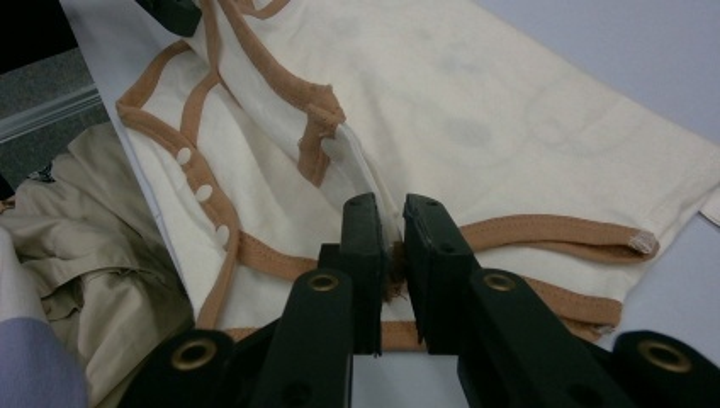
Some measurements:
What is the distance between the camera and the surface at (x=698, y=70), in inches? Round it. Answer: 8
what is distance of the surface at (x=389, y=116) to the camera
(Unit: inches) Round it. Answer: 8
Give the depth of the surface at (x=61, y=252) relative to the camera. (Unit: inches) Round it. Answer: 10
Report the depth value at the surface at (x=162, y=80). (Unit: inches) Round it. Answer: 9
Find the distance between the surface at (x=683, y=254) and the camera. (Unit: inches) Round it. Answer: 6
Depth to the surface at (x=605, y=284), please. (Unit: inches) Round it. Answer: 6
